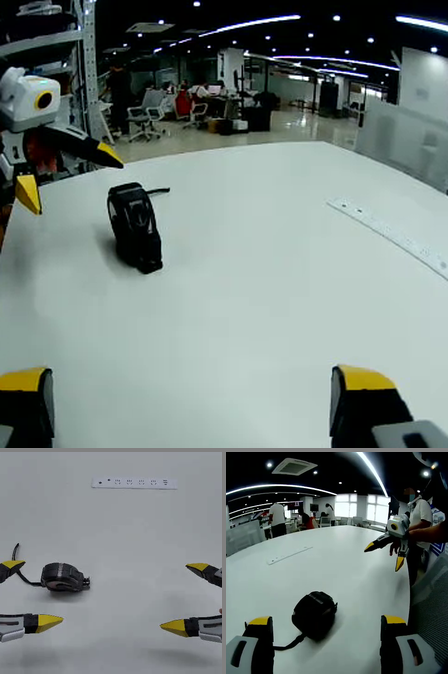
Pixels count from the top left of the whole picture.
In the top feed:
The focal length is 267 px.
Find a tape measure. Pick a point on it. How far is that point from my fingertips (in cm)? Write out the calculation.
Where the fingertips would meet: at (202, 366), depth: about 12.5 cm
Tape measure: at (135, 224), depth: about 29.4 cm
Forward = object depth - fingertip depth = 29.4 - 12.5 = 16.9 cm
Right of the fingertips: about -7.0 cm
Down from the fingertips: about -8.4 cm
Total distance = sqrt(forward^2 + right^2 + down^2) = sqrt(16.9^2 + (-7.0)^2 + (-8.4)^2) = 20.1 cm
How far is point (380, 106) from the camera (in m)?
0.828
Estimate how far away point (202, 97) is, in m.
4.561
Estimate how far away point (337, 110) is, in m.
4.912
